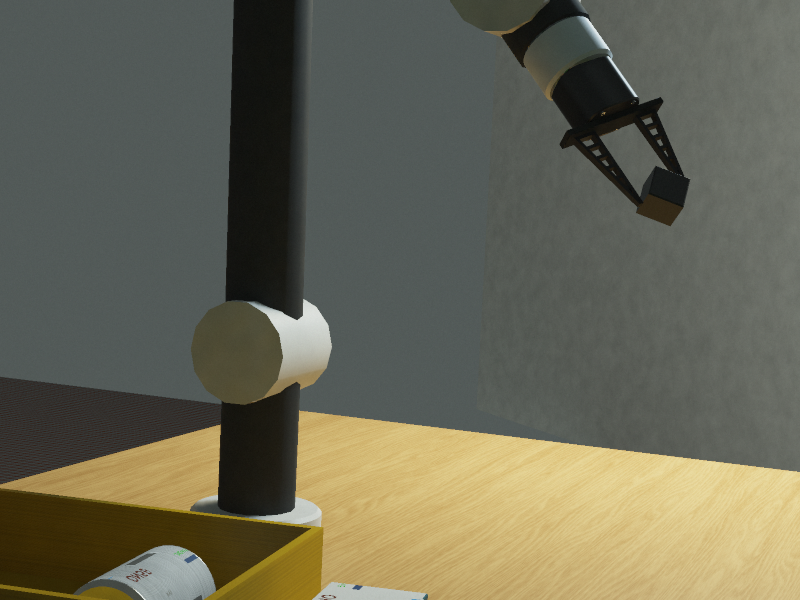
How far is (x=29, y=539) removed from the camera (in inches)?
48.95

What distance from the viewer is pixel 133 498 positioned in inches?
61.54

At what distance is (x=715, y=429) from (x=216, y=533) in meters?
3.870

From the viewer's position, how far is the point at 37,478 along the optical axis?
1638 mm

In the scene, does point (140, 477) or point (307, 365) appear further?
point (140, 477)

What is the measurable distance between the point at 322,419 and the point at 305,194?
80.5cm

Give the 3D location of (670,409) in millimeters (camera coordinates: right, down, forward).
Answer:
(970, 393, 5074)

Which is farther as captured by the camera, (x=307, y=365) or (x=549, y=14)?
(x=307, y=365)

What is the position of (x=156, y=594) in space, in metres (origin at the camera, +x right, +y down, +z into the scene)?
(-0.172, 0.208, 0.999)

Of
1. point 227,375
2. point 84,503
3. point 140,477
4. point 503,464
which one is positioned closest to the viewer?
point 84,503

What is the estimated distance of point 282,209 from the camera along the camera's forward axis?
134.7 centimetres

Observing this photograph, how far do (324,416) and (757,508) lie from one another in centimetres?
72.8

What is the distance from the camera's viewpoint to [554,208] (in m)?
5.756

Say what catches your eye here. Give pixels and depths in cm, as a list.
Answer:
- block (663, 195): 121.2 cm

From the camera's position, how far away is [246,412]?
1360 mm

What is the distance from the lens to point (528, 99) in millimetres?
5938

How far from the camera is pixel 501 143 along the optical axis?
6132mm

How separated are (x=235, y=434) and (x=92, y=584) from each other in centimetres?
38.5
